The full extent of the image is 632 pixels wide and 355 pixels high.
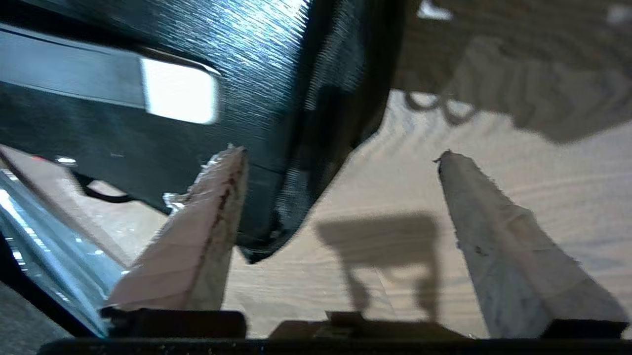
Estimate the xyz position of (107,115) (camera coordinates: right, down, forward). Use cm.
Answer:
(-9.9, -3.0, 15.0)

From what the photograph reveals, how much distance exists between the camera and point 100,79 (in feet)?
0.438

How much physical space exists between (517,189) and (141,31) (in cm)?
30.4

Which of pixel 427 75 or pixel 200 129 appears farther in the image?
pixel 427 75

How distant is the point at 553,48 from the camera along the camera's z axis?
21.7 centimetres

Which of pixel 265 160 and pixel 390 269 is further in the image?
pixel 390 269

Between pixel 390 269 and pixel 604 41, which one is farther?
pixel 390 269

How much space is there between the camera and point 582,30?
207mm

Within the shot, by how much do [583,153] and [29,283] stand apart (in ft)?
2.544

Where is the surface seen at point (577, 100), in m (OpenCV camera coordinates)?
(0.191, -0.058, 0.231)

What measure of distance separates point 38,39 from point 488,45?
258 mm

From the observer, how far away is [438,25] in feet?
0.746

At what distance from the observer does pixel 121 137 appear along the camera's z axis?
16.0 centimetres

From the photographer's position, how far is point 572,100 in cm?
23.2

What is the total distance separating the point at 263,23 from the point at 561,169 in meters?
0.274

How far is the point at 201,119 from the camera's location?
0.140 m

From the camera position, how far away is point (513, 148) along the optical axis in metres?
0.264

